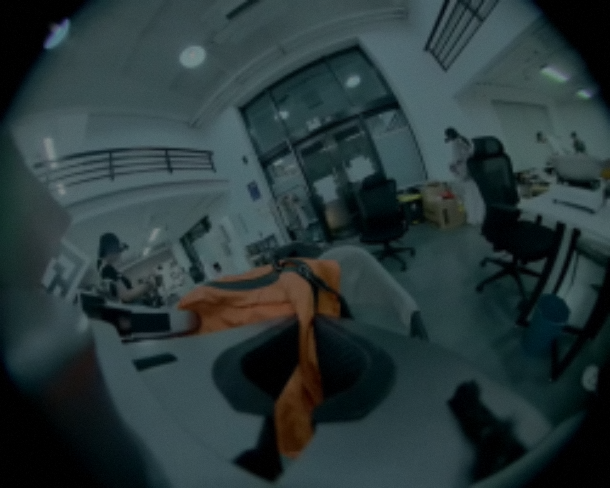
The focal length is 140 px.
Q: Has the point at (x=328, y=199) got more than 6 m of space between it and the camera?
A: No
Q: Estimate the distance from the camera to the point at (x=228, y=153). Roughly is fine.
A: 3.2 m
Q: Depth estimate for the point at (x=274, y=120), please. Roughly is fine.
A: 2.9 m
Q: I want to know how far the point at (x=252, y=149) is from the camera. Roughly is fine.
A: 3.2 m
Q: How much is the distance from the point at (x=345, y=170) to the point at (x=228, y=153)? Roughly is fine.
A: 3.1 m
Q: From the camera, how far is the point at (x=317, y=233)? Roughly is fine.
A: 3.5 m
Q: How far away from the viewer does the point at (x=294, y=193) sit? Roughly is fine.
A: 3.2 m
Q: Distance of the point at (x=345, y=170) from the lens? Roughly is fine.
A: 2.9 m
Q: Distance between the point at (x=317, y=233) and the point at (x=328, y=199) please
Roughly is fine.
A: 0.9 m
